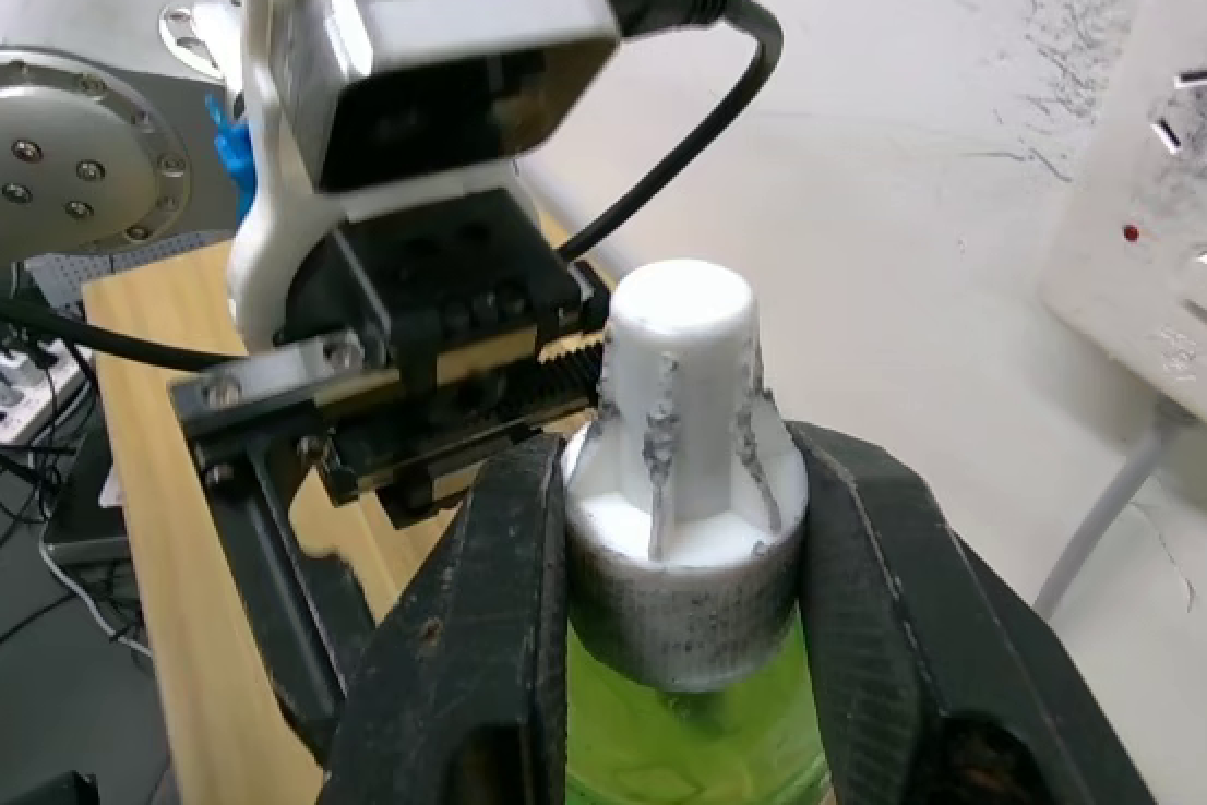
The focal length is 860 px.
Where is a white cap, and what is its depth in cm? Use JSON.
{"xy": [686, 476], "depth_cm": 8.0}
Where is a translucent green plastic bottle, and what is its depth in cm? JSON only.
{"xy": [697, 788], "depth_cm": 9.9}
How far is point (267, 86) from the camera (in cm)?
11.8
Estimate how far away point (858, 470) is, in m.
0.081
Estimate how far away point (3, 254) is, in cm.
19.9
